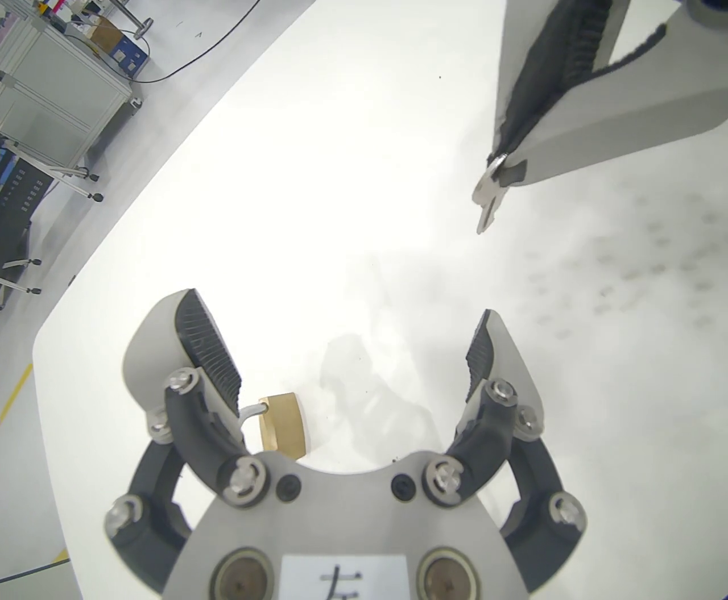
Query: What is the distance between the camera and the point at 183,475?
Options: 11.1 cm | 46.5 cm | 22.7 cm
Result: 22.7 cm
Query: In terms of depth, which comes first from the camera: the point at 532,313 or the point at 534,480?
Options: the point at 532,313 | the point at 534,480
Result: the point at 534,480
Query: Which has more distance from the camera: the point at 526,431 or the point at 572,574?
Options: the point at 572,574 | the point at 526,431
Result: the point at 572,574
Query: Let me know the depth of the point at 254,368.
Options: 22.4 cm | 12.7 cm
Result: 22.4 cm
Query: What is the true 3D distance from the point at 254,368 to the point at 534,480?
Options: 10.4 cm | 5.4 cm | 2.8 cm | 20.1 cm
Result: 20.1 cm
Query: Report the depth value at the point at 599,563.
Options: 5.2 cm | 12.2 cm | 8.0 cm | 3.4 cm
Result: 12.2 cm
